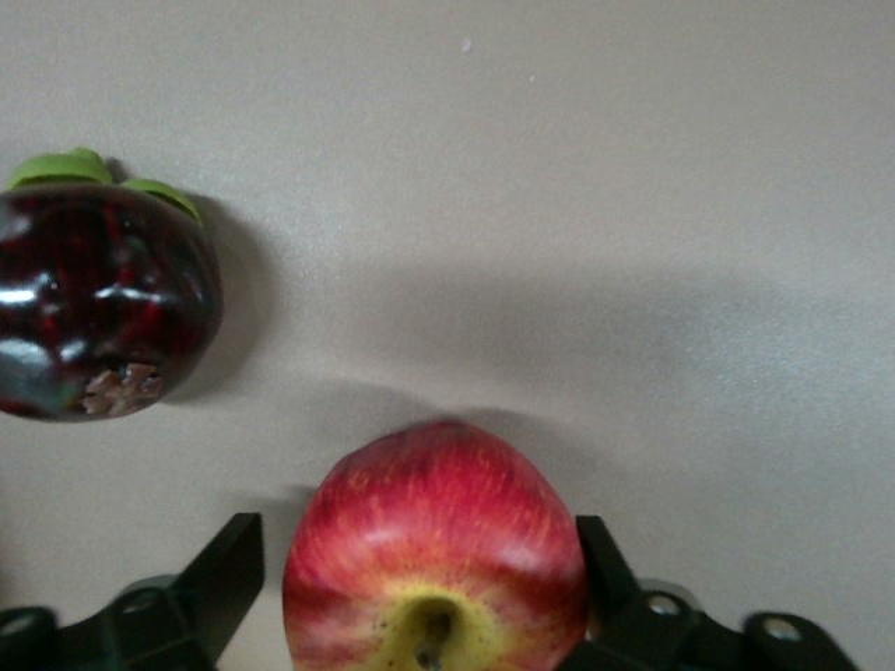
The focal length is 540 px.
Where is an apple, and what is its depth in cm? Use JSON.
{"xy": [437, 559], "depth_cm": 11.0}
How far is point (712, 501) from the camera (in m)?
0.170
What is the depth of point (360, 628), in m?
0.111
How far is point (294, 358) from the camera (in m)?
0.163
